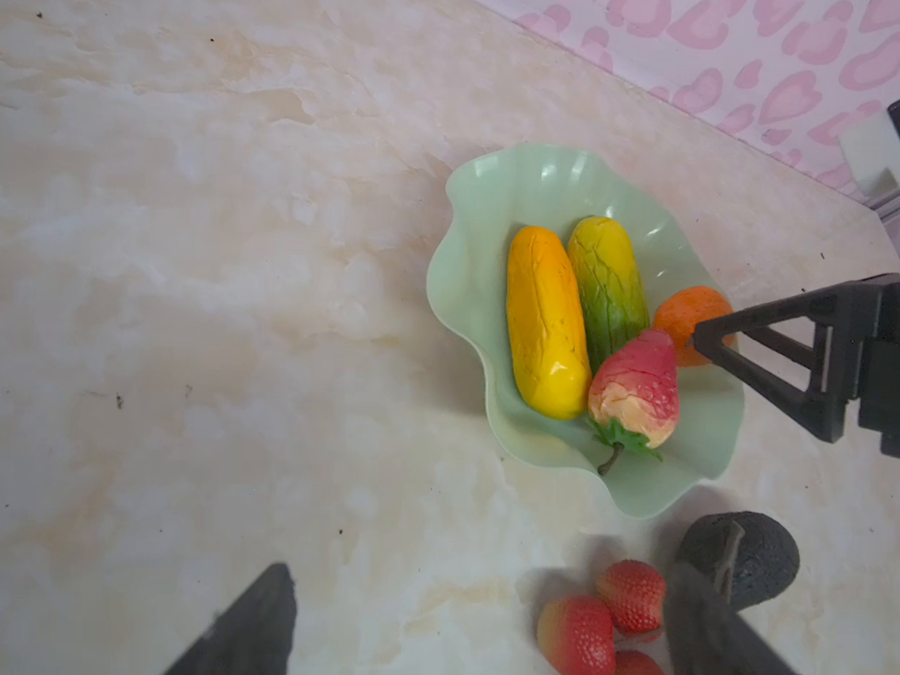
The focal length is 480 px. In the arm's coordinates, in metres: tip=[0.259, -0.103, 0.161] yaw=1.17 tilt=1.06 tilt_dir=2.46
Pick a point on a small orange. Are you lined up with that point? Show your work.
Small orange: at (700, 304)
Where the gripper would land if lowered vertically: (318, 610)
Error right in the image ≈ 0.200 m
Error up in the image ≈ 0.158 m
Image right, in the arm's axes = (cos(yaw), sin(yaw)) = (cos(1.17), sin(1.17)) = (0.390, 0.921)
Image up, in the arm's axes = (-sin(yaw), cos(yaw)) = (-0.921, 0.390)
Move = error right × image right + error up × image up = 0.200 × (0.390, 0.921) + 0.158 × (-0.921, 0.390) = (-0.068, 0.246) m
Goal = tip + move = (0.259, -0.103) + (-0.068, 0.246) = (0.191, 0.143) m
Length of the move = √((-0.068)² + 0.246²) = 0.255 m
Lined up (within 0.02 m)? 0.255 ≥ 0.02, so no
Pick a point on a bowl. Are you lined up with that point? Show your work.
Bowl: at (533, 185)
Where the gripper would land if lowered vertically: (318, 610)
Error right in the image ≈ 0.099 m
Error up in the image ≈ 0.238 m
Image right, in the arm's axes = (cos(yaw), sin(yaw)) = (cos(1.17), sin(1.17)) = (0.390, 0.921)
Image up, in the arm's axes = (-sin(yaw), cos(yaw)) = (-0.921, 0.390)
Move = error right × image right + error up × image up = 0.099 × (0.390, 0.921) + 0.238 × (-0.921, 0.390) = (-0.181, 0.184) m
Goal = tip + move = (0.259, -0.103) + (-0.181, 0.184) = (0.078, 0.081) m
Length of the move = √((-0.181)² + 0.184²) = 0.258 m
Lined up (within 0.02 m)? 0.258 ≥ 0.02, so no
